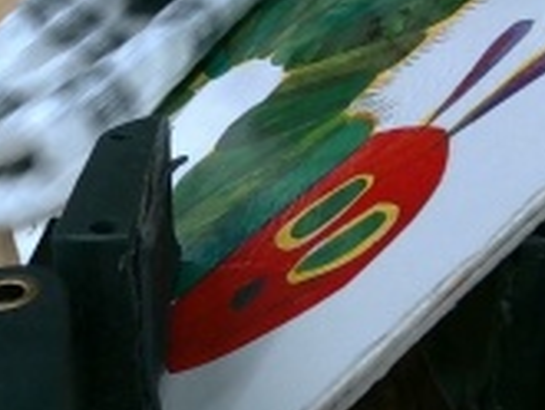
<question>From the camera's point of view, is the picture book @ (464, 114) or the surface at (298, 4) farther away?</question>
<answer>surface at (298, 4)</answer>
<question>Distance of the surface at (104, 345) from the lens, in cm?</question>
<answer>8.2</answer>
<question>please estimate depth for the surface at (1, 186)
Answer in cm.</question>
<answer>18.1</answer>
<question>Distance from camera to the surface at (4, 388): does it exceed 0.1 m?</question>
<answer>Nope</answer>
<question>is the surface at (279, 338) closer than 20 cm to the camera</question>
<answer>Yep</answer>
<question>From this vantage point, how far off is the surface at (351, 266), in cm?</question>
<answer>8.9</answer>
